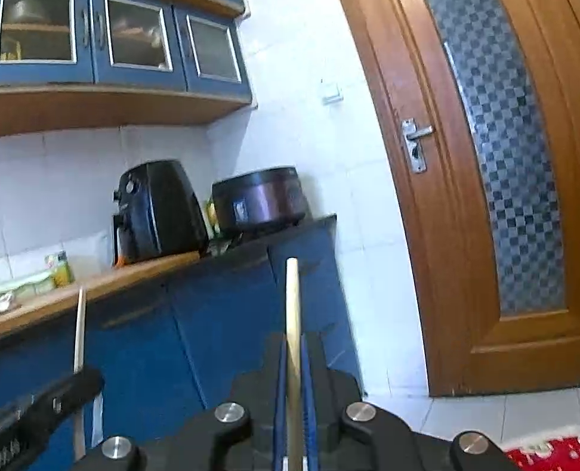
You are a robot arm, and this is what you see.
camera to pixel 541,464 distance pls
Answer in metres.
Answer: 0.240 m
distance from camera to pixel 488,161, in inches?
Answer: 40.8 in
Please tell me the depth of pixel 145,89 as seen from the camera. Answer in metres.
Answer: 1.009 m
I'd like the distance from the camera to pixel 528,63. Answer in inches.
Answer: 35.0 in
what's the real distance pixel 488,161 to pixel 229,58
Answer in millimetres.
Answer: 1058 mm
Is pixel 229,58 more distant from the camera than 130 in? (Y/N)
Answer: N
